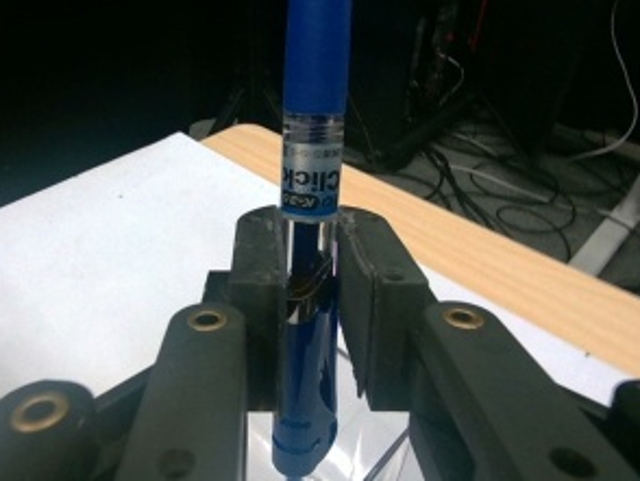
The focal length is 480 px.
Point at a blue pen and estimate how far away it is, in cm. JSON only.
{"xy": [310, 11], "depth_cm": 8.4}
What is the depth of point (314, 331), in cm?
9.5
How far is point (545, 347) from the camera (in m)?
0.279
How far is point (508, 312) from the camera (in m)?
0.300
